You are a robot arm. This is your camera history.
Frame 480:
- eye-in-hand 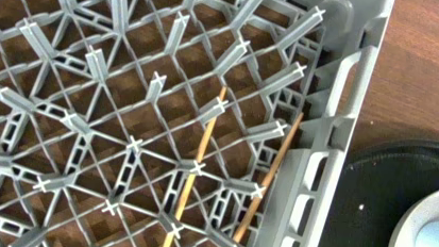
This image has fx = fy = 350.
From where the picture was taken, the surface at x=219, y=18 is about 0.381 m away.
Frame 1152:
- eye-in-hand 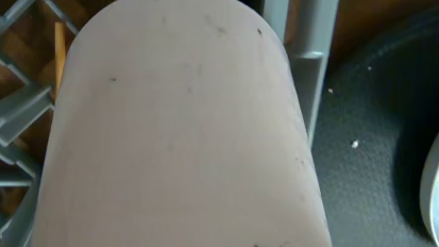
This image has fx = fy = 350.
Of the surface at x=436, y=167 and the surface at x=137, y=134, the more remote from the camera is the surface at x=436, y=167.
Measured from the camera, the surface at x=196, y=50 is 0.081 m away.
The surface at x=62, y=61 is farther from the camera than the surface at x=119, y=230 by 0.116 m.
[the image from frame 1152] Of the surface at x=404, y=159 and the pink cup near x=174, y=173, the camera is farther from the surface at x=404, y=159.
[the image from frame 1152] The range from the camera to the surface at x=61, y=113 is 0.083 m.
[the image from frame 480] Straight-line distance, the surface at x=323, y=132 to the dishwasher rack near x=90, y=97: 0.226 m.
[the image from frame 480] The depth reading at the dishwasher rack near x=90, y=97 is 0.335 m.
